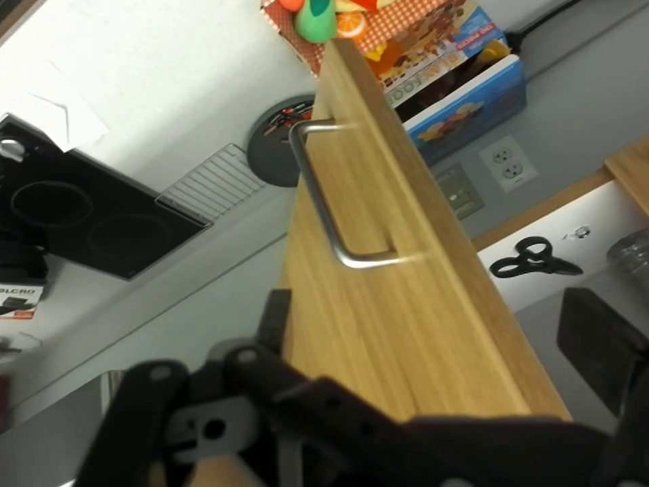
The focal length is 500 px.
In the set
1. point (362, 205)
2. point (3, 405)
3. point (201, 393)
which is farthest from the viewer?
point (3, 405)

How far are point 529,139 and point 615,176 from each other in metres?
0.478

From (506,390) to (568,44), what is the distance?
3.309ft

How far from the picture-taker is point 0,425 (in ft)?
4.567

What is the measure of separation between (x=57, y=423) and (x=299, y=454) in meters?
0.452

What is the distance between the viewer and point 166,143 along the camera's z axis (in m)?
0.979

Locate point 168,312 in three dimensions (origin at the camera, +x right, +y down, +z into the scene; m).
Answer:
(-0.402, 0.177, 1.281)

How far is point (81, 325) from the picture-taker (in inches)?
55.45

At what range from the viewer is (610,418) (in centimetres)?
70.1

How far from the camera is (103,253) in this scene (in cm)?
117.0

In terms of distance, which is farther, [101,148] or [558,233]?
[101,148]

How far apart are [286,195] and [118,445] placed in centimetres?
112.2

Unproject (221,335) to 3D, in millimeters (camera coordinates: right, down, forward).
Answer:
(-245, 218, 1179)

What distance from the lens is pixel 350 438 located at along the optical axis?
0.083m

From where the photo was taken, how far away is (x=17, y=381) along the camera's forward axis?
146.4 centimetres

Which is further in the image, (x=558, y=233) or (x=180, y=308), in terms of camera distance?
(x=180, y=308)

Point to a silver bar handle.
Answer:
(319, 193)

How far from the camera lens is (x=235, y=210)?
3.956ft
